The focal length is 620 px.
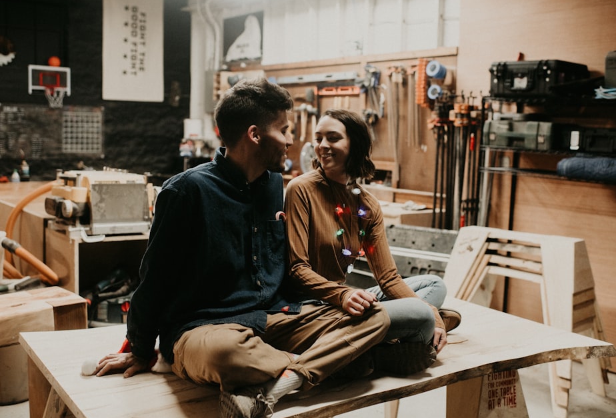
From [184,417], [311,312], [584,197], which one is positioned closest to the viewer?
[184,417]

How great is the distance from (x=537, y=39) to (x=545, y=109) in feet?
1.56

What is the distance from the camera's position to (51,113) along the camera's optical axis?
706cm

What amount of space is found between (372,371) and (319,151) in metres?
0.78

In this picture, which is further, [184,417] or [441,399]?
[441,399]

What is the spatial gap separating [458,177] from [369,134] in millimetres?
2501

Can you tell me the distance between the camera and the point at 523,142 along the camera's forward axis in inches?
152

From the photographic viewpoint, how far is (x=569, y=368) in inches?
123

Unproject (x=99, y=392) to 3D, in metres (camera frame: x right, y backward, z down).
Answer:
(-0.58, -1.72, 0.51)

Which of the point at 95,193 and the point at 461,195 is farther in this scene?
the point at 461,195

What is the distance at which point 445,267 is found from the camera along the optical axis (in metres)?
3.88

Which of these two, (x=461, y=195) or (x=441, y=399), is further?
(x=461, y=195)

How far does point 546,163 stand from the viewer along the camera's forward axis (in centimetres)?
410

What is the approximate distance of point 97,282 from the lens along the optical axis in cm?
436

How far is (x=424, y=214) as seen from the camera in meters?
4.79

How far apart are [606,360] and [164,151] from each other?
5.88m

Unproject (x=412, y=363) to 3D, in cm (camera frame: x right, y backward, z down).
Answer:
(32, -188, 47)

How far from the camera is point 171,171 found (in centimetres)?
802

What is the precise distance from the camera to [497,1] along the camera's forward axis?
4.33 metres

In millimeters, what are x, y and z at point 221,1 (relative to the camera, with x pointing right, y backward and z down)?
(-1073, -7707, -2578)

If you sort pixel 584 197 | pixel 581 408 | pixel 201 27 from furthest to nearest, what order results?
pixel 201 27
pixel 584 197
pixel 581 408

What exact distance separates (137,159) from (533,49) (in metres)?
5.10

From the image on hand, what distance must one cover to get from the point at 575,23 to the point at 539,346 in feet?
8.37
